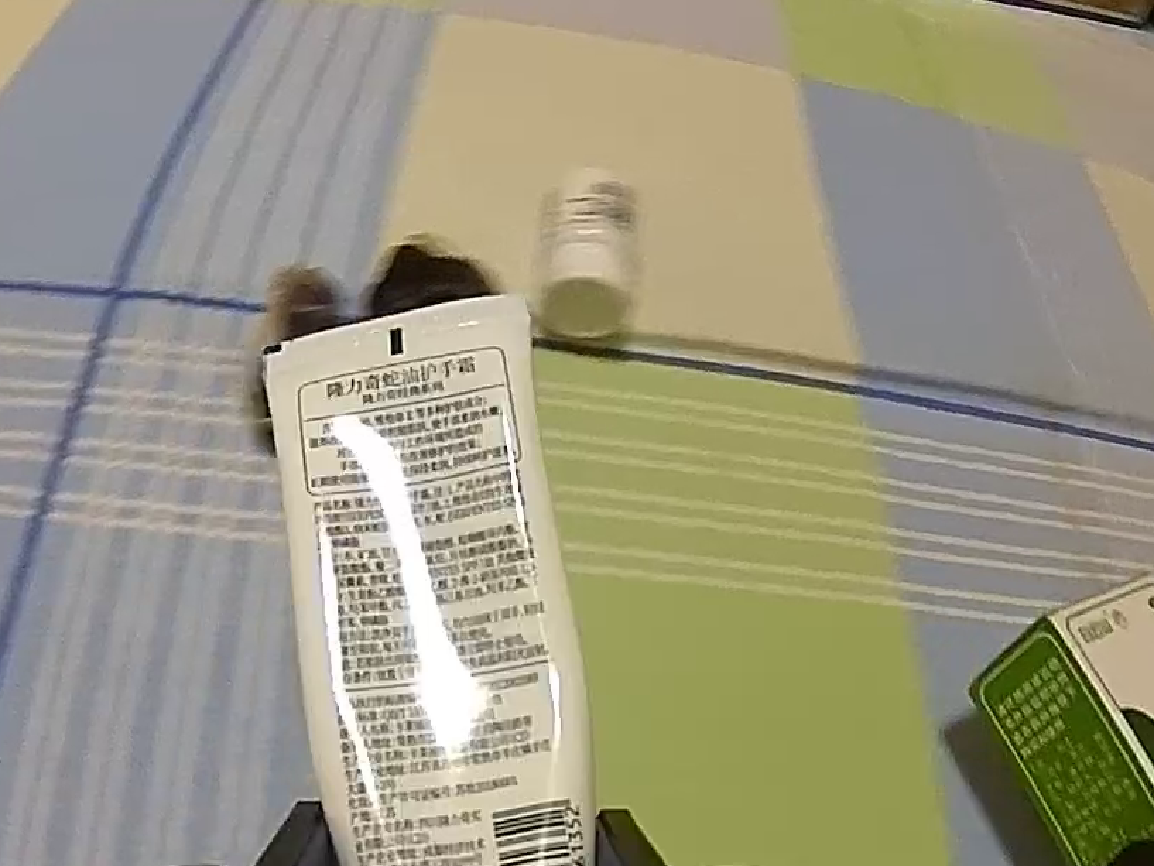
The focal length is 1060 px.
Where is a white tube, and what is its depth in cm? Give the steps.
Pixel: (425, 574)
Edges: (306, 707), (580, 666)
Size in pixels = sqrt((580 - 306)^2 + (707 - 666)^2) = 277 px
True size: about 4.0 cm
Distance = focal length * true size / size in pixels = 1060 * 4.0 / 277 = 15.3 cm
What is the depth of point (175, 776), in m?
0.213
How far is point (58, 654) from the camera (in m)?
0.224
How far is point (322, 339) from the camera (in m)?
0.168
